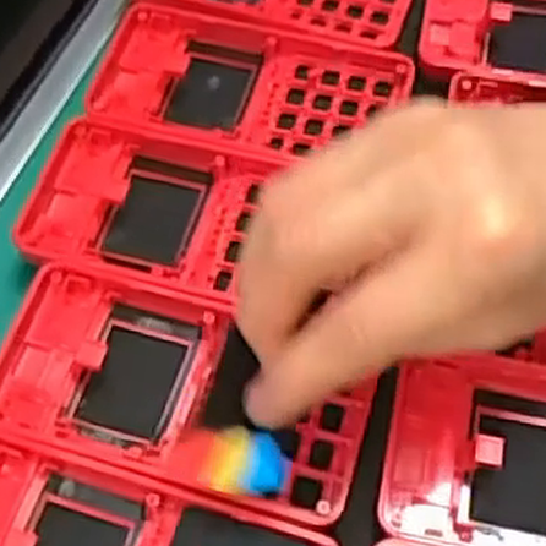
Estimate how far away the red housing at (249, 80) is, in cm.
39.5
